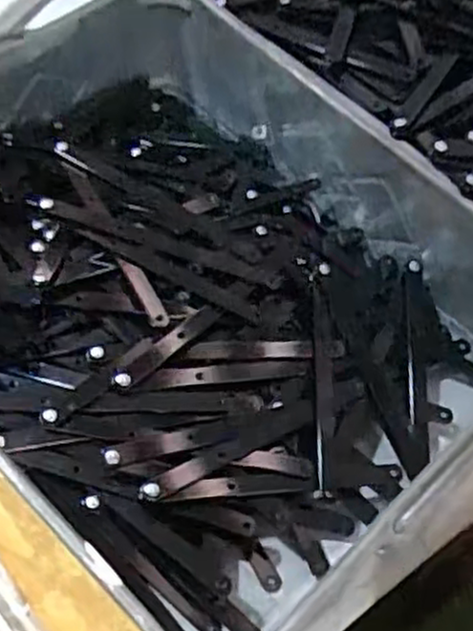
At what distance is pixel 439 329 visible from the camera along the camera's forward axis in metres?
0.679

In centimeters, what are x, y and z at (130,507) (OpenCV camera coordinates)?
(-7.8, 14.1, 54.0)

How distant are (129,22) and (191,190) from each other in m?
0.157

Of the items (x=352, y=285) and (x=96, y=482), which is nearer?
(x=96, y=482)

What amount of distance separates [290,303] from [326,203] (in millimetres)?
139

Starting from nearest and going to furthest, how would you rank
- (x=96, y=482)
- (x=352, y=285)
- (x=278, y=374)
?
(x=96, y=482), (x=278, y=374), (x=352, y=285)

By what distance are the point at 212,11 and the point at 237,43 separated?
0.045 metres

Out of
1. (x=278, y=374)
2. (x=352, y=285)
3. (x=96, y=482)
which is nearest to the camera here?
(x=96, y=482)

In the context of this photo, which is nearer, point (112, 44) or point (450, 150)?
point (450, 150)

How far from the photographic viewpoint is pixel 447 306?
0.675 metres

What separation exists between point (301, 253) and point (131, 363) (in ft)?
0.618

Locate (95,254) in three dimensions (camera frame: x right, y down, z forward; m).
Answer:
(-0.115, -0.046, 0.632)

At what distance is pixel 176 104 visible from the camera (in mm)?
784

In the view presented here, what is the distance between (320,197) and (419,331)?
6.40 inches

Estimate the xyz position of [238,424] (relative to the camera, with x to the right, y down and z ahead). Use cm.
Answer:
(0.1, 8.5, 57.4)

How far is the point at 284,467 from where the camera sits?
563 millimetres

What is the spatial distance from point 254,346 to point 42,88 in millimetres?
317

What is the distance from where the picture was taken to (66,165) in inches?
26.89

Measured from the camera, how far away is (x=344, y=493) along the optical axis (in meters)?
0.577

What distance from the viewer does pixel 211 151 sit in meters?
0.761

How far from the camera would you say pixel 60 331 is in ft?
1.999

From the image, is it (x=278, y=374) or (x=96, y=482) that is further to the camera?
(x=278, y=374)

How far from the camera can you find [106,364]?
0.588m
